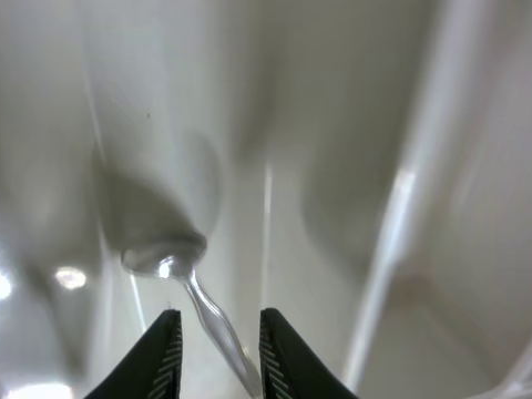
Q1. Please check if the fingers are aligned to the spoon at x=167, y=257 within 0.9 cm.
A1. No

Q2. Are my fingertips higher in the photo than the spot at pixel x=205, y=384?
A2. Yes

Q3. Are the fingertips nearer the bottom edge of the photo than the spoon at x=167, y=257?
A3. Yes

